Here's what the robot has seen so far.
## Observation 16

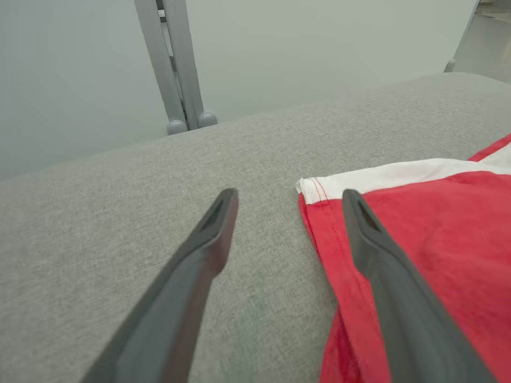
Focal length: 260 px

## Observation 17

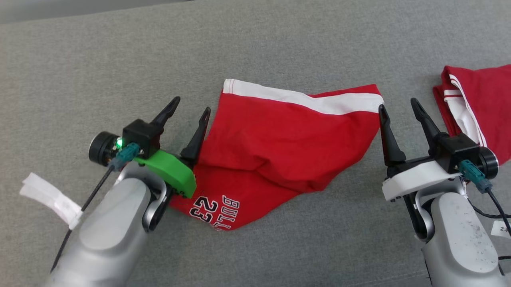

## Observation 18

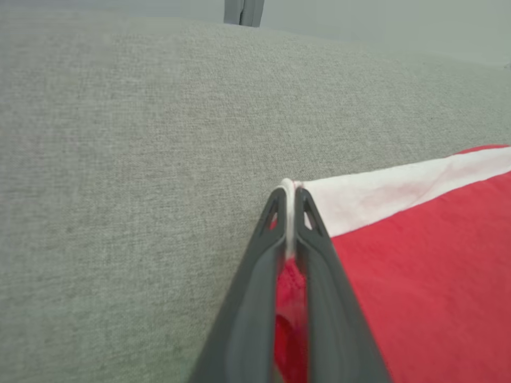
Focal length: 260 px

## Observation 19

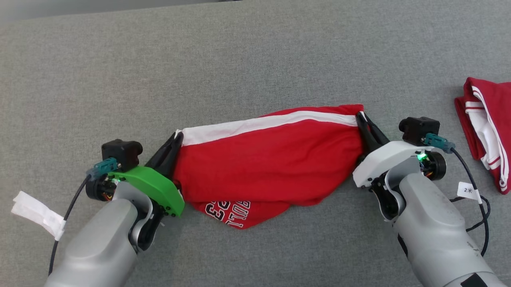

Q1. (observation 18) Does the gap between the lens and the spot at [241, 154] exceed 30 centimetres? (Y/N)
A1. N

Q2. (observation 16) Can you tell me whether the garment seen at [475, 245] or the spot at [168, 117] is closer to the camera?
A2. the garment seen at [475, 245]

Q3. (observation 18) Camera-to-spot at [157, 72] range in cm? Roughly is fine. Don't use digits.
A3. eighteen centimetres

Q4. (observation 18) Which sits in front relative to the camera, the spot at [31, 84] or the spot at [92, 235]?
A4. the spot at [92, 235]

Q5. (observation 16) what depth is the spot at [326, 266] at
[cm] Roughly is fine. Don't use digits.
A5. fifteen centimetres

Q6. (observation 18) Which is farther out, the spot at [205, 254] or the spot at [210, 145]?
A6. the spot at [210, 145]

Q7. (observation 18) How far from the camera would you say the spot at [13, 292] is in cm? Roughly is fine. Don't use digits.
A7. ten centimetres

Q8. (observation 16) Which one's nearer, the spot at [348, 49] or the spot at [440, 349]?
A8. the spot at [440, 349]

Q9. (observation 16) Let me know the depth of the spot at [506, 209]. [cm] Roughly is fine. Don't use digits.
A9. sixteen centimetres

